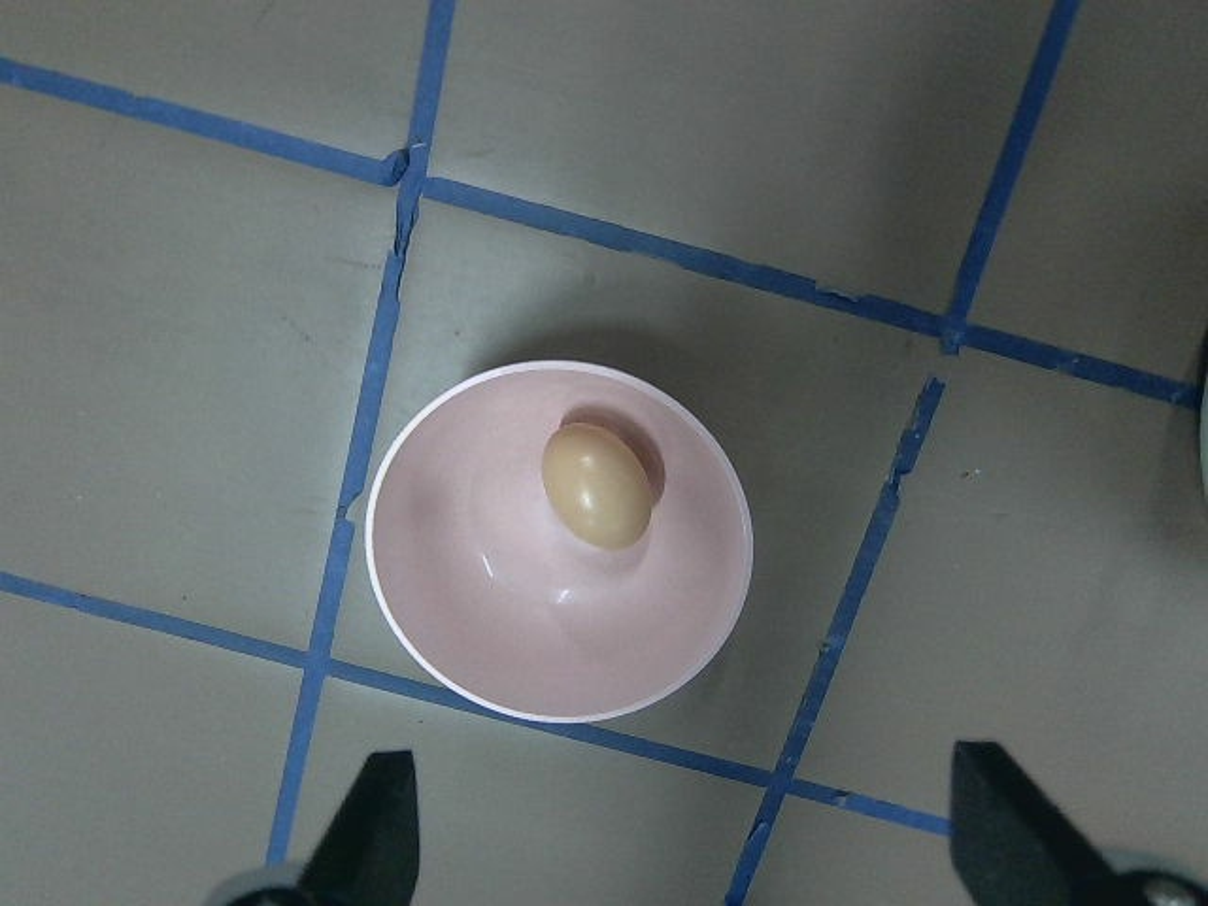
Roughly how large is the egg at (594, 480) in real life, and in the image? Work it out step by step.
Real span ~ 5.8 cm
Edge pixels: (566, 424), (627, 546)
Apparent span = sqrt((627 - 566)**2 + (546 - 424)**2) = 136 px
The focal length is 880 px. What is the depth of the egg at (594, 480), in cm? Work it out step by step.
Depth = focal length * real span / apparent span = 880 * 5.8 / 136 = 37.5 cm
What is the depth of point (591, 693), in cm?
37.0
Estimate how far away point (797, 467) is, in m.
0.397
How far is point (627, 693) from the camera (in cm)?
36.5
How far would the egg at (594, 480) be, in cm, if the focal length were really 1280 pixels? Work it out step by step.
Depth = focal length * real span / apparent span = 1280 * 5.8 / 136 = 54.6 cm
